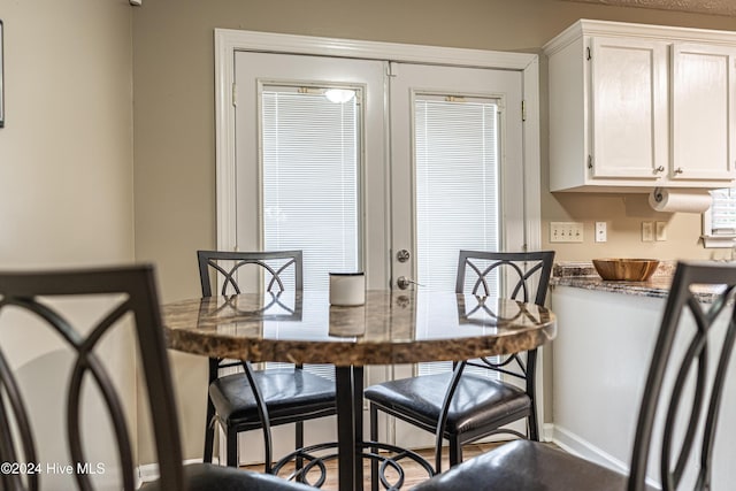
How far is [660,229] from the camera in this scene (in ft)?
9.04

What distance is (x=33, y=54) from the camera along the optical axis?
4.49ft

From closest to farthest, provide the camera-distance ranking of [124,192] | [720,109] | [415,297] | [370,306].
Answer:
1. [370,306]
2. [415,297]
3. [124,192]
4. [720,109]

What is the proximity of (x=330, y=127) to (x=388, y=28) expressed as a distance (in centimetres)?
59

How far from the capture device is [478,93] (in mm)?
2551

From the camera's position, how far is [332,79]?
2387 millimetres

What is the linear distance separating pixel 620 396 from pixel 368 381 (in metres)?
1.15

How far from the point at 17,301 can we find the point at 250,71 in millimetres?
1921

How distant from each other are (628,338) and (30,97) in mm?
2340

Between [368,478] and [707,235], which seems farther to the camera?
[707,235]

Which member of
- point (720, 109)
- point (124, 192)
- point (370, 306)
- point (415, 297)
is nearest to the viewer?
point (370, 306)

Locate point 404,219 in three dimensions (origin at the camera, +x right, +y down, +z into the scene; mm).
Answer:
(185, -135, 2455)

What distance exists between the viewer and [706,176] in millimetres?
2451

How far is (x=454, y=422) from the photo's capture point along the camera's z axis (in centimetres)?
144

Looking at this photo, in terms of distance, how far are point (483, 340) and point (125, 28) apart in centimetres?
214

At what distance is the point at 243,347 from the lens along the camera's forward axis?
2.72 ft

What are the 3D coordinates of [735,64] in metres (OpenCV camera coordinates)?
(1.90, -0.94, 2.50)

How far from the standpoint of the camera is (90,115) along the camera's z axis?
68.2 inches

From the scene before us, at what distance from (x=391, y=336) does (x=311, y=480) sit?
1.72 metres

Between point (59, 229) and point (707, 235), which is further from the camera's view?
point (707, 235)

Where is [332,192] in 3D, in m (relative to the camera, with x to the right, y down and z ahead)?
(-0.18, -0.26, 2.41)

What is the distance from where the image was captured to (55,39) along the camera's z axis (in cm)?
148

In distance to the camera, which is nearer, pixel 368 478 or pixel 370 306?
pixel 370 306
